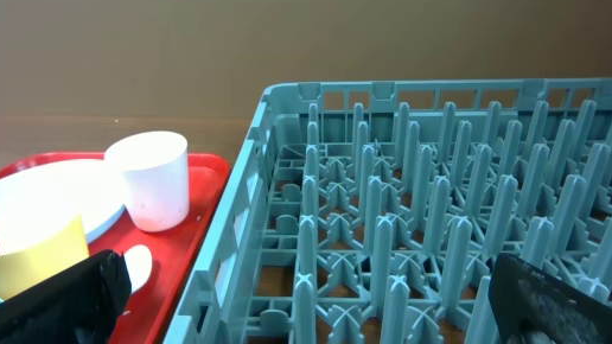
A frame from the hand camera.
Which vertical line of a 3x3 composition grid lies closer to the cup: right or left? left
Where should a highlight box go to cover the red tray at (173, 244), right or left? left
